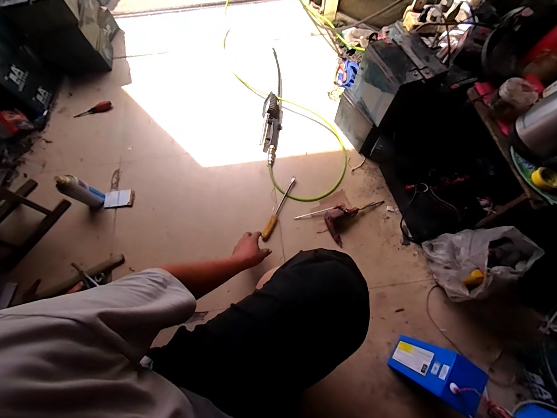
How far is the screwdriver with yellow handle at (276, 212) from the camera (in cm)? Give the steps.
Endpoints: (294, 176), (262, 240)
Real size ≈ 26.5 cm
Size in pixels = √((294 - 262)² + (240 - 176)²) = 72 px
Focal length ≈ 240 px
Depth = focal length · real size / size in pixels = 240 · 26.5 / 72 = 88.3 cm
